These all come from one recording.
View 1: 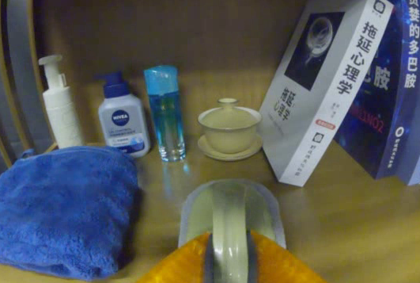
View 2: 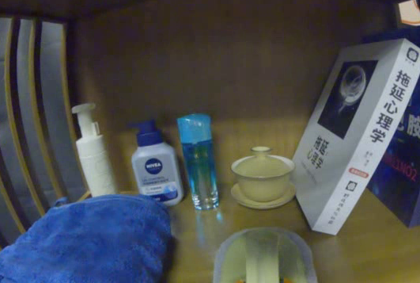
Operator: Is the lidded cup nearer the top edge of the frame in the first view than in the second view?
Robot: Yes.
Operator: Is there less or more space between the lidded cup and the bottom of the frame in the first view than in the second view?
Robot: More.
